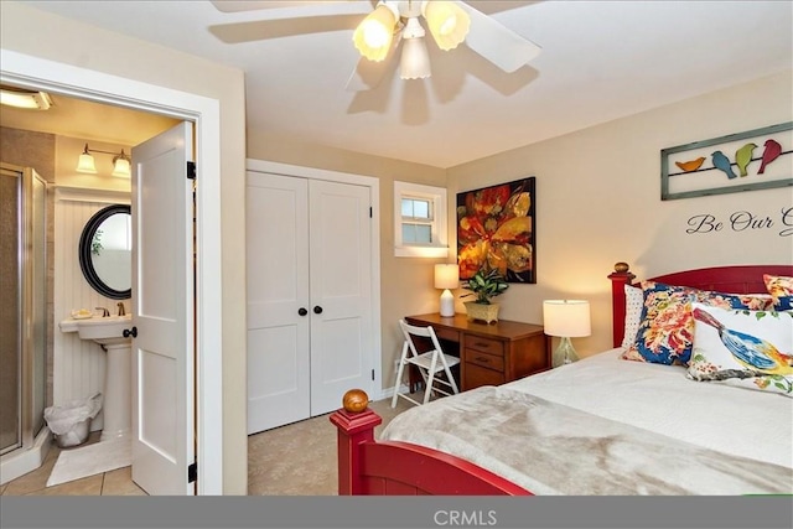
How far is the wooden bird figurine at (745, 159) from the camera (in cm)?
202.3
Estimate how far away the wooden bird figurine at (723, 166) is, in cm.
209.4
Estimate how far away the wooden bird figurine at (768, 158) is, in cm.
194.5
